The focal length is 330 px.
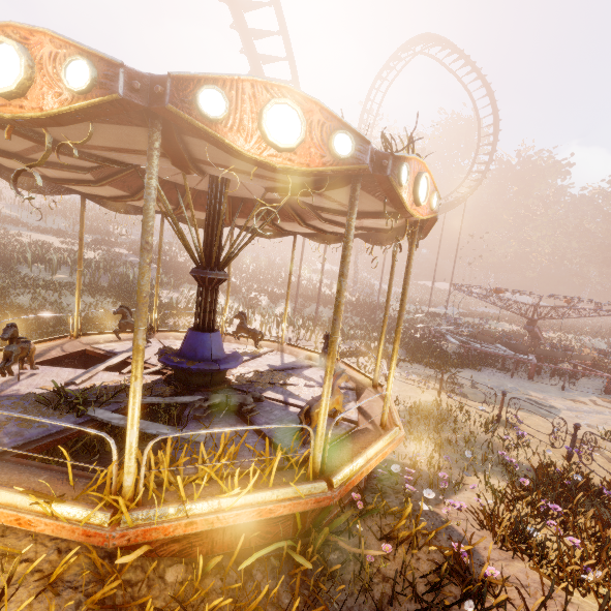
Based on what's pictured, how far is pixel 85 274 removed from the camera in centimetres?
1867

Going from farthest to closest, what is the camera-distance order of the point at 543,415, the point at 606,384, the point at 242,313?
the point at 606,384, the point at 543,415, the point at 242,313

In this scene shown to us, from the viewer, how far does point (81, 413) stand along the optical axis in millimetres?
4801

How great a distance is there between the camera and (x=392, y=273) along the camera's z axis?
6.95 meters

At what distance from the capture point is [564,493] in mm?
6034

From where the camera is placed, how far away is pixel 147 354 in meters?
7.94

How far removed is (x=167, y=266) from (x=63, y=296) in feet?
47.0

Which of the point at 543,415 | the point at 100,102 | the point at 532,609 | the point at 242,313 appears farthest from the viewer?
the point at 543,415

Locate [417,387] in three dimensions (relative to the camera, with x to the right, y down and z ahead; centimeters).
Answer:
(394, 288, 1152)

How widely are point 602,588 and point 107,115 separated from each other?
7393 mm

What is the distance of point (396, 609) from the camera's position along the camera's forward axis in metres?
3.41

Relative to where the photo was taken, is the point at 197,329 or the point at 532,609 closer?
the point at 532,609

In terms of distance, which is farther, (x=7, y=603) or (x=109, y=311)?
(x=109, y=311)

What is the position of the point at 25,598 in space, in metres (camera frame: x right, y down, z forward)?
(-2.21, 2.31, 2.62)

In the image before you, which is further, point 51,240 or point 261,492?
point 51,240

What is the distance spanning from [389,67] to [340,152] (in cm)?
3011

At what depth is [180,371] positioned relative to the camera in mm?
6221

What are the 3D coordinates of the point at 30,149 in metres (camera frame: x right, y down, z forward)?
(-3.37, -1.91, 4.16)

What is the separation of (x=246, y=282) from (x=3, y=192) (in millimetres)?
25153

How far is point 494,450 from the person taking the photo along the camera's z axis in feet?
26.6

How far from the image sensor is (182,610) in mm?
3014

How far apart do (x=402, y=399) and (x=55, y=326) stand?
12240mm

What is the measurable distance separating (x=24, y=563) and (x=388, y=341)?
18.9m
